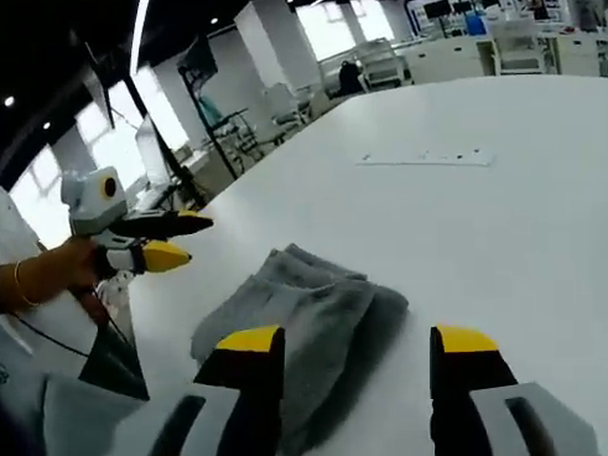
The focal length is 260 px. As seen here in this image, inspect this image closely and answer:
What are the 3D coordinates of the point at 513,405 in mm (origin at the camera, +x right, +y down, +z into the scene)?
(50, 49, 39)

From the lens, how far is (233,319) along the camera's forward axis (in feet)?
0.90

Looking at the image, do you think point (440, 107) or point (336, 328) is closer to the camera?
point (336, 328)

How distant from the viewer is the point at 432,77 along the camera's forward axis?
82.98 inches

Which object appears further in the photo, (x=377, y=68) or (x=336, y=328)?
(x=377, y=68)

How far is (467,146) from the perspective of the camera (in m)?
0.37

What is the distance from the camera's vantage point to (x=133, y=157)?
12.012ft

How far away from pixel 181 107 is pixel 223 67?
1.10m

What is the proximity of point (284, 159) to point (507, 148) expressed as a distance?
61.6 cm

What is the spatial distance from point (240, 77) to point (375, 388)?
5365mm

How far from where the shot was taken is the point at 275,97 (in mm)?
3337

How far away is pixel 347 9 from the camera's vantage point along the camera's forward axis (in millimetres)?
4727

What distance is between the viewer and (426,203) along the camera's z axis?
1.059 ft

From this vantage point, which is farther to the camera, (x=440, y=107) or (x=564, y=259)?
(x=440, y=107)

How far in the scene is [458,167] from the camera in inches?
13.54

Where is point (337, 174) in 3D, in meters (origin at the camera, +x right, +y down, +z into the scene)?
(0.067, -0.110, 0.523)

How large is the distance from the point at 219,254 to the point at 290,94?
3.29m
